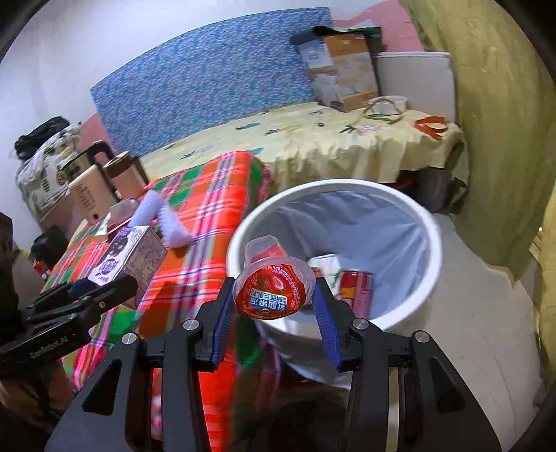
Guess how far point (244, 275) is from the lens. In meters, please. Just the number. 0.101
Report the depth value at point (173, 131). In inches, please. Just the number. 53.8
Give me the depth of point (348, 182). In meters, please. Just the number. 0.299
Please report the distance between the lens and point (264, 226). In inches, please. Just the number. 11.7
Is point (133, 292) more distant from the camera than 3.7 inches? yes
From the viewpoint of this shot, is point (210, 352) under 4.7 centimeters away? no
